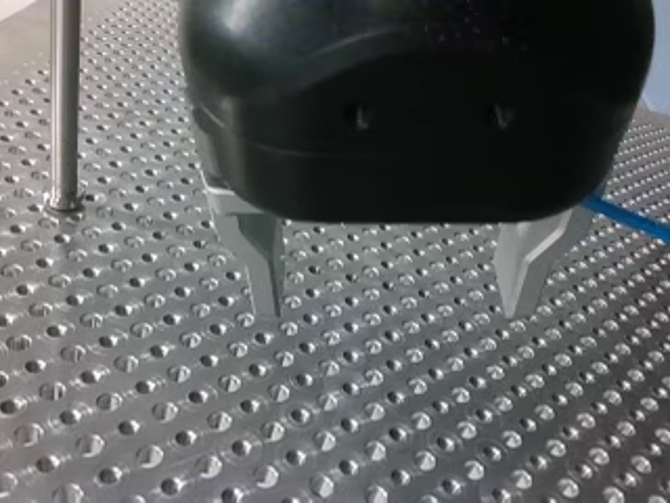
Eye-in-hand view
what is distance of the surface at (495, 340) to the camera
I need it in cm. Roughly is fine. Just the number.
32
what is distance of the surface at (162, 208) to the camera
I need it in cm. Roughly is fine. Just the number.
34
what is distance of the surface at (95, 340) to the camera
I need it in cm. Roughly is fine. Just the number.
25
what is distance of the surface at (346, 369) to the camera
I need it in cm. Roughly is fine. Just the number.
28
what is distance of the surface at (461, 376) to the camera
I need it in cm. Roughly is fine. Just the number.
29
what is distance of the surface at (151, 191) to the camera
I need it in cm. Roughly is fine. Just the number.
35
